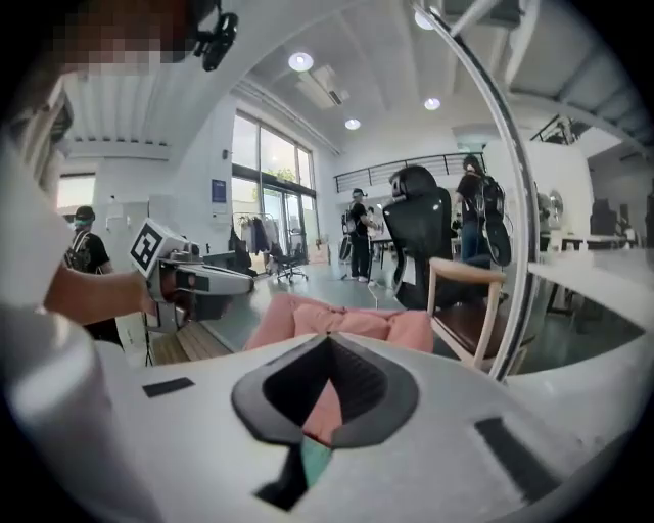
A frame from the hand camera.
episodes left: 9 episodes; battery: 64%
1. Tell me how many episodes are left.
There are 9 episodes left.
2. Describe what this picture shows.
A fisheye view shows a bright, high-ceilinged room with large windows, several people, chairs and a soft pink item, with part of a gripper in the foreground.
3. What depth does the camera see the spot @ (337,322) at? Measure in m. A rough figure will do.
approx. 0.5m
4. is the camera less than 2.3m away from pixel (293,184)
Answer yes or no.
no
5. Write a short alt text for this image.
Wide-angle view from a gripper of people standing in a spacious white workspace.
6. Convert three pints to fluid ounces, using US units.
48 US fluid ounces
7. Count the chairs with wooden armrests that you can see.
There is one chair with wooden armrests.
